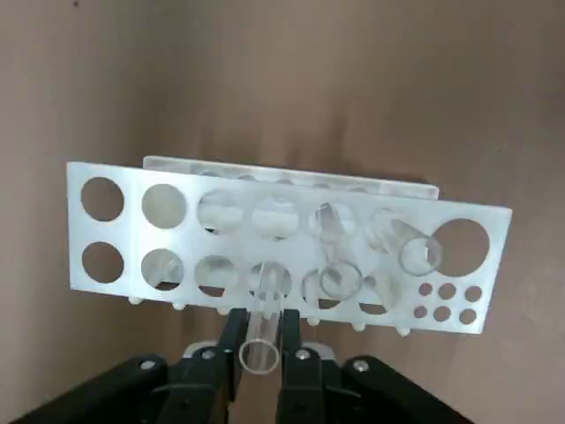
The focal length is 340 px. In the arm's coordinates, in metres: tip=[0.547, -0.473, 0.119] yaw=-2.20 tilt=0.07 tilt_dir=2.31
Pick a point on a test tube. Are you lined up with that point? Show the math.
Test tube: at (259, 357)
Where the gripper would land: (265, 327)
Offset right in the picture ≈ 0.000 m
Offset up in the picture ≈ 0.002 m
Picture right, in the arm's axes = (cos(yaw), sin(yaw)) = (cos(-2.20), sin(-2.20)) = (-0.589, -0.808)
Picture up, in the arm's axes = (-sin(yaw), cos(yaw)) = (0.808, -0.589)
Move = offset right · picture right + offset up · picture up = 0.000 · (-0.589, -0.808) + 0.002 · (0.808, -0.589) = (0.002, -0.001) m
New position = tip + move = (0.547, -0.473) + (0.002, -0.001) = (0.549, -0.474) m
Length of the move = √(0.002² + (-0.001)²) = 0.002 m
Lined up (within 0.02 m)? 0.002 < 0.02, so yes
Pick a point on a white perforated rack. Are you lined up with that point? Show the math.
White perforated rack: at (216, 216)
Where the gripper would land: (265, 327)
Offset right in the picture ≈ -0.028 m
Offset up in the picture ≈ 0.045 m
Picture right, in the arm's axes = (cos(yaw), sin(yaw)) = (cos(-2.20), sin(-2.20)) = (-0.589, -0.808)
Picture up, in the arm's axes = (-sin(yaw), cos(yaw)) = (0.808, -0.589)
Move = offset right · picture right + offset up · picture up = -0.028 · (-0.589, -0.808) + 0.045 · (0.808, -0.589) = (0.053, -0.004) m
New position = tip + move = (0.547, -0.473) + (0.053, -0.004) = (0.600, -0.477) m
Length of the move = √(0.053² + (-0.004)²) = 0.053 m
Lined up (within 0.02 m)? 0.053 ≥ 0.02, so no
